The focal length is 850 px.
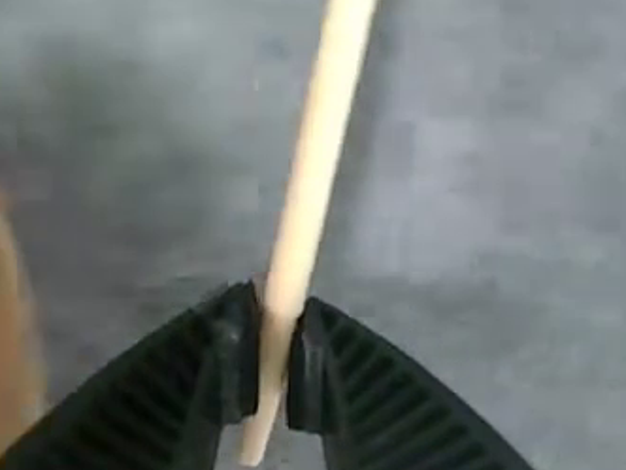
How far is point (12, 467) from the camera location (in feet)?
0.300

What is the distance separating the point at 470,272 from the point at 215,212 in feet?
0.146

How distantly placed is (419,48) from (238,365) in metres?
0.054

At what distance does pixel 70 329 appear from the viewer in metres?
0.143

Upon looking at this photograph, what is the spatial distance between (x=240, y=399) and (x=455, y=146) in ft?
0.172

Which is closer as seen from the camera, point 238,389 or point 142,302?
point 238,389

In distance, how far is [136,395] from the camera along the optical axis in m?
0.105

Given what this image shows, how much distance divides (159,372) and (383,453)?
0.030 metres

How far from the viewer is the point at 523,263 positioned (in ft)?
0.488

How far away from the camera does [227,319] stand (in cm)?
12.0

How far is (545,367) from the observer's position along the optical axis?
0.525ft

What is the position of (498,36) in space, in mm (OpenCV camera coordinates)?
(29, -30, 130)

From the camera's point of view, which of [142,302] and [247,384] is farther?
[142,302]

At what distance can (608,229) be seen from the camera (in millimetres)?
150

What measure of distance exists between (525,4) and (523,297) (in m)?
0.052

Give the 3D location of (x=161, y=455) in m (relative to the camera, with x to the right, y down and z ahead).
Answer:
(-0.017, 0.024, 0.096)

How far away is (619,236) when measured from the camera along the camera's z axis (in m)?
0.151

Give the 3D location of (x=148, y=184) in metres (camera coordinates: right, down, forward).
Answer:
(-0.026, -0.008, 0.135)

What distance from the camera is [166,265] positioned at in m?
0.141

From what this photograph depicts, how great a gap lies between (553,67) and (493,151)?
0.053ft
